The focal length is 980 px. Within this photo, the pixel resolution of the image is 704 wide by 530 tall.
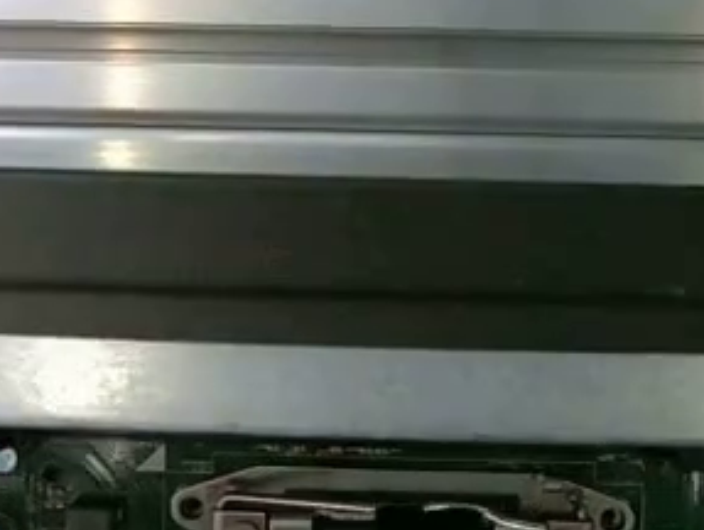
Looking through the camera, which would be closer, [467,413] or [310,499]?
[467,413]

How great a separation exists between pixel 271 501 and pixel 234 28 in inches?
4.50

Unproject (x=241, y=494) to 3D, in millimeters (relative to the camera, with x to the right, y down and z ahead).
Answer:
(-24, 50, 220)

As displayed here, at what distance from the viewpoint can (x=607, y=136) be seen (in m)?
0.242

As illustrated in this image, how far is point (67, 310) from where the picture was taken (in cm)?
7.0

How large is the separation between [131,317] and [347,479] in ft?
0.518

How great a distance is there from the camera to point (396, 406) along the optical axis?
0.230 feet

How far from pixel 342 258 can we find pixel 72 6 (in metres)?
0.198

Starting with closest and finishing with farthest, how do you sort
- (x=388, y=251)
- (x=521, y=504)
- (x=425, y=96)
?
1. (x=388, y=251)
2. (x=521, y=504)
3. (x=425, y=96)

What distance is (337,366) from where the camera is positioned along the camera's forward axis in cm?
7.0

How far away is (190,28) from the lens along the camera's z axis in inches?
9.55

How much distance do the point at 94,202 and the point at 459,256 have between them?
2.6 centimetres

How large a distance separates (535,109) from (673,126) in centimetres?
3.4

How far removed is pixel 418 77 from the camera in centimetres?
24.2

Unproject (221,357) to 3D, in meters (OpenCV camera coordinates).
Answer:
(-0.009, 0.006, 0.070)

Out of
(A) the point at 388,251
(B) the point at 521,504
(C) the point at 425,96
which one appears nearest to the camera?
(A) the point at 388,251

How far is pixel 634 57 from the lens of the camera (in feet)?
0.791

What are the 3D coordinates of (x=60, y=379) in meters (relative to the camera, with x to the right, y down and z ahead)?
(-0.021, 0.008, 0.071)

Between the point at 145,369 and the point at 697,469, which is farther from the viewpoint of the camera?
the point at 697,469

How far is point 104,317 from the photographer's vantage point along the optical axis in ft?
0.229

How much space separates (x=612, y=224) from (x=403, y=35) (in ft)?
0.599

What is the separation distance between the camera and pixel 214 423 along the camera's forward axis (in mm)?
71

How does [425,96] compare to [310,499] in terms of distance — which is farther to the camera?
[425,96]
